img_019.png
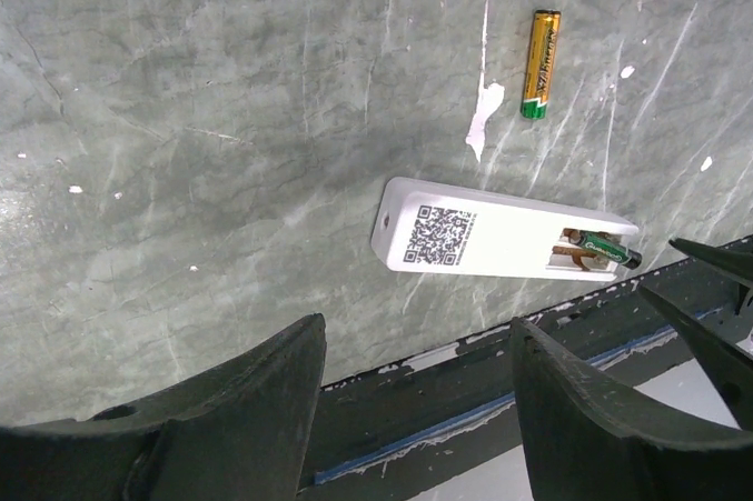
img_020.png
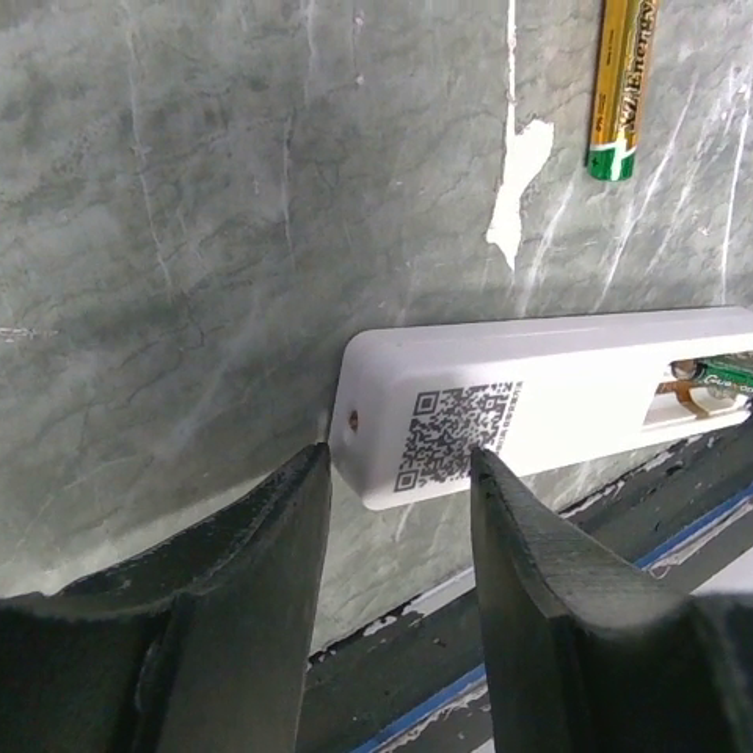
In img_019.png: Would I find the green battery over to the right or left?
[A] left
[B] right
B
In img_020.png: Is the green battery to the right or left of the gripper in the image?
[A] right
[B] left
A
